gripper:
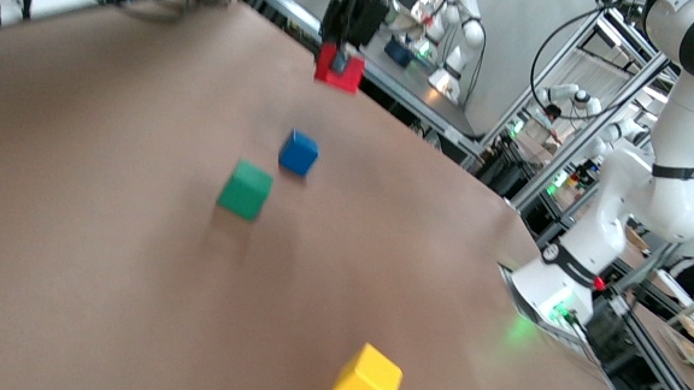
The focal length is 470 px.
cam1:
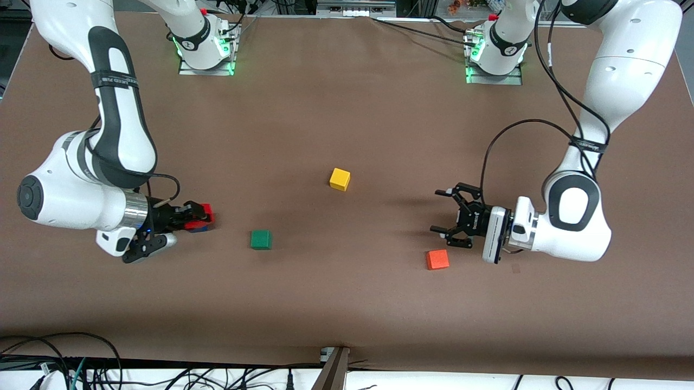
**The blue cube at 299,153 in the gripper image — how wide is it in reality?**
58 mm

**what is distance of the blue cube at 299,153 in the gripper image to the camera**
773 mm

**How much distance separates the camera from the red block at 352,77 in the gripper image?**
732 mm

